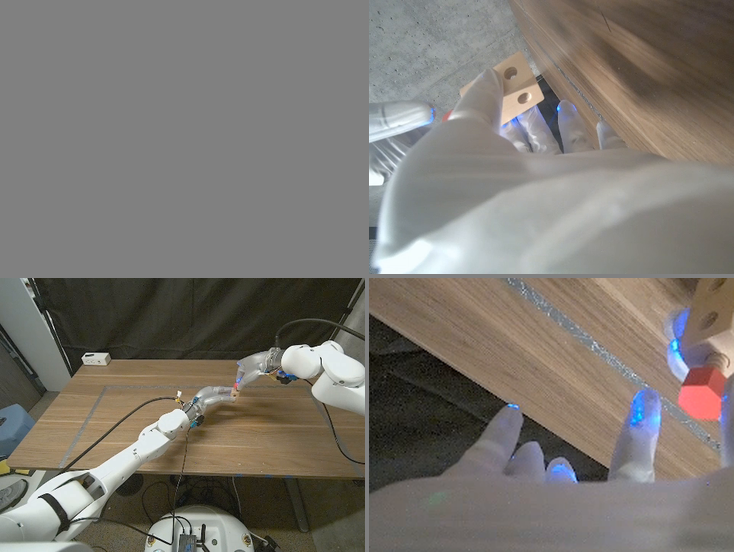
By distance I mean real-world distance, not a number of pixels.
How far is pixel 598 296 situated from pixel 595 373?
4.71 inches

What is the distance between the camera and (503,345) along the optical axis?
1.581 feet

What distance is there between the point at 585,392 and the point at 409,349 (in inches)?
11.95

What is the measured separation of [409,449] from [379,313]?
7.68 inches

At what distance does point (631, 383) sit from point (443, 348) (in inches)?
12.11

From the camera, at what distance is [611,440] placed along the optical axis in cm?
57.9

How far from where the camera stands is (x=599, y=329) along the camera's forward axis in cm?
38.5

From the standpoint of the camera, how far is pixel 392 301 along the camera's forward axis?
1.652 ft

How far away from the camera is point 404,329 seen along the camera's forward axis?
54.7 centimetres

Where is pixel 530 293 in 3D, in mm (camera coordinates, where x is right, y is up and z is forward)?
(-21, 127, 386)

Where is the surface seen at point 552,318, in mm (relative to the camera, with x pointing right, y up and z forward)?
(5, 106, 401)

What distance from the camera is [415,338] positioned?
55.7 centimetres

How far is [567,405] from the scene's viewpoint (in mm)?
543

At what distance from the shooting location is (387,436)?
52.4cm

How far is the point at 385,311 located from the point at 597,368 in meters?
0.33

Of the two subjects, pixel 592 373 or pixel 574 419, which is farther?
pixel 574 419

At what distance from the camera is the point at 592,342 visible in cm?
40.6

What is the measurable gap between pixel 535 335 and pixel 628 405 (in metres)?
0.16

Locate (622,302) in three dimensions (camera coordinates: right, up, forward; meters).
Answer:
(0.078, 0.109, 0.344)

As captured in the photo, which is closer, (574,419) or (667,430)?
(667,430)
